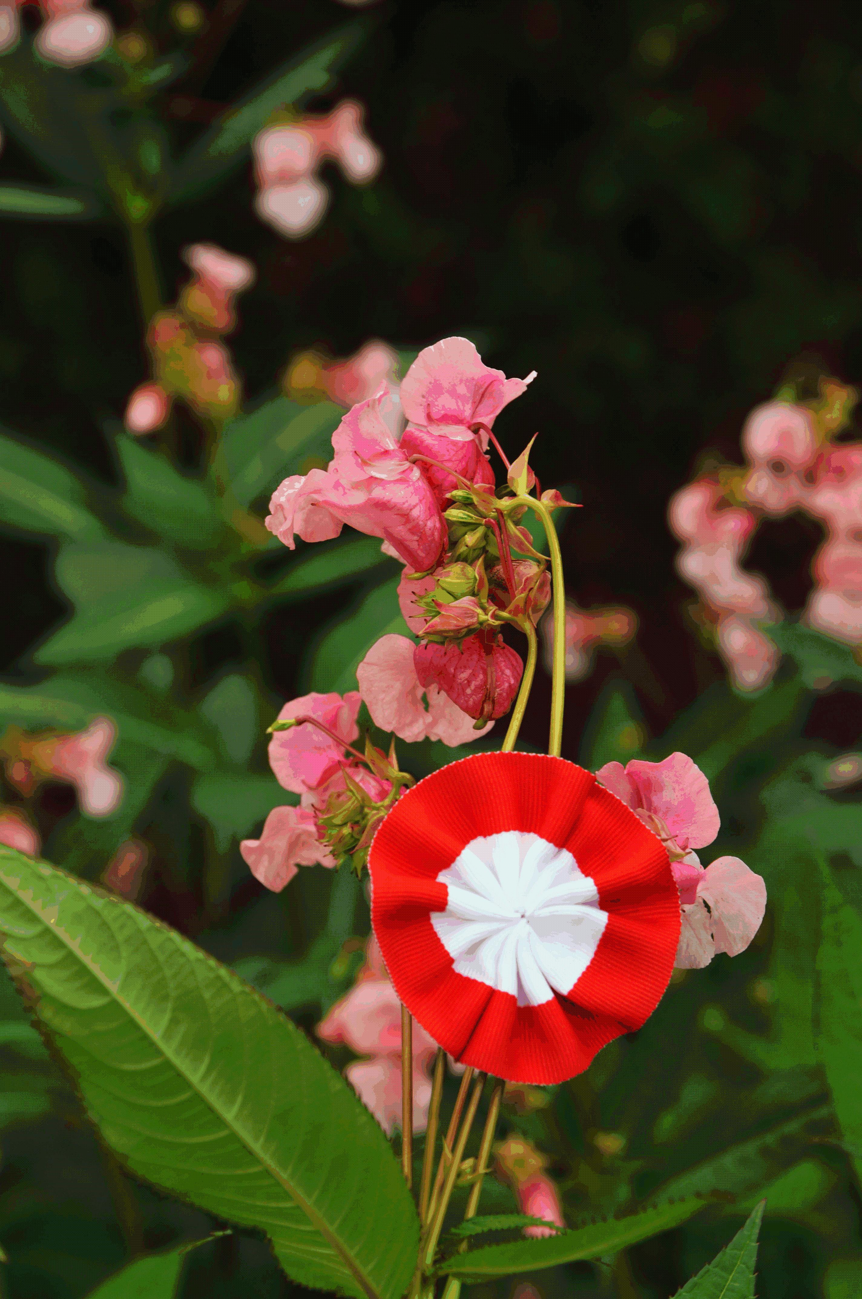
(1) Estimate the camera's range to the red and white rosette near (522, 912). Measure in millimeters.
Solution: 247 mm
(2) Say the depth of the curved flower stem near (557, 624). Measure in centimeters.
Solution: 25.5 cm
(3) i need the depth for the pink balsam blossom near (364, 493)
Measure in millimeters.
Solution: 265 mm
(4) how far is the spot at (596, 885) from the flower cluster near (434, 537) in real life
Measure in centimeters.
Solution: 7.5 cm
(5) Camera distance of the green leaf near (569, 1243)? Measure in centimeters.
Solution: 24.6 cm
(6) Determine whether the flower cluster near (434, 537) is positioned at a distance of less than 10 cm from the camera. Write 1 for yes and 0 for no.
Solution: 0
